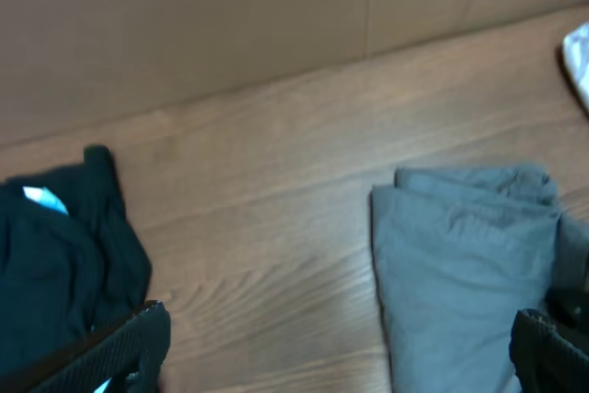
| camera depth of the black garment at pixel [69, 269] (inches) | 16.1 |
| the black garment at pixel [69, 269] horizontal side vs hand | left |
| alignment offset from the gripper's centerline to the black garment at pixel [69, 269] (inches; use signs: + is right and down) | (-12.4, 7.3) |
